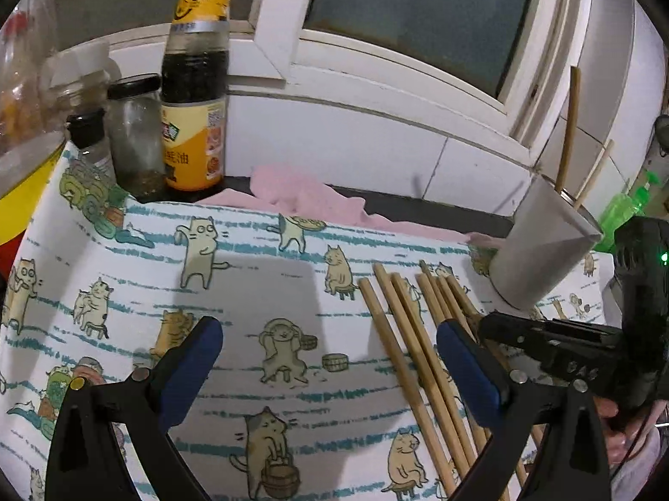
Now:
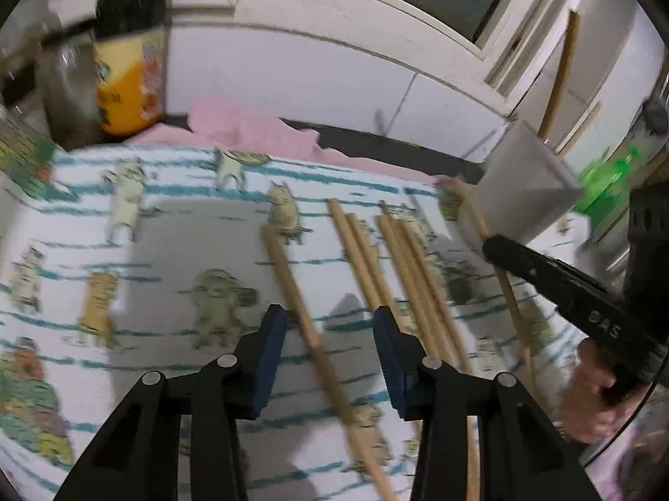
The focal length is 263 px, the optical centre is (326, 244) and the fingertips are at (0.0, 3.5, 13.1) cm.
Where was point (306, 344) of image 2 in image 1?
[356, 382]
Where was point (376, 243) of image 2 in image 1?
[417, 298]
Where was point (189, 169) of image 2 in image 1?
[256, 231]
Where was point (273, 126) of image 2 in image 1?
[326, 194]
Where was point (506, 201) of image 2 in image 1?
[531, 253]
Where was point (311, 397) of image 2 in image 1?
[359, 426]
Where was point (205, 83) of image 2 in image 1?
[260, 148]
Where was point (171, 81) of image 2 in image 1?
[229, 145]
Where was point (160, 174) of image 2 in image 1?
[230, 233]
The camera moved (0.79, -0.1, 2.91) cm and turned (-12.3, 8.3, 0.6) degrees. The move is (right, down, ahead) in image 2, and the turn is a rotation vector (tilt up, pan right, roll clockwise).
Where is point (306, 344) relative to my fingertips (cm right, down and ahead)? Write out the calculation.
Match in image 1: (356, 382)
Lens distortion: too large to triangulate
Estimated depth ≈ 12.9 cm
Right of the camera ≈ -1.1 cm
Down from the camera ≈ 5.2 cm
Offset = (right, down, depth) − fingertips = (-1.1, 5.2, 12.9) − (0.0, 3.5, 13.1) = (-1.1, 1.7, -0.2) cm
If I closed now, would that point be between the fingertips? maybe
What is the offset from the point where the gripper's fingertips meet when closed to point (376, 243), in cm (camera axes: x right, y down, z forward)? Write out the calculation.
Match in image 1: (417, 298)
Lens distortion: small
With the camera's turn undone = (417, 298) rotated by (12.3, -8.3, -0.6) degrees = (375, 239)
Disparity in y = 239 − 243 = -4 px, too small to triangulate
Estimated depth ≈ 18.5 cm
Right of the camera = (x − centre x) × depth ÷ focal length = (376 − 326) × 18.5 ÷ 263 = 3.5 cm
Down from the camera = (y − centre y) × depth ÷ focal length = (243 − 244) × 18.5 ÷ 263 = -0.1 cm
Offset = (right, down, depth) − fingertips = (3.5, -0.1, 18.5) − (0.0, 3.5, 13.1) = (3.5, -3.6, 5.4) cm
If I closed now, would that point be between the fingertips? no
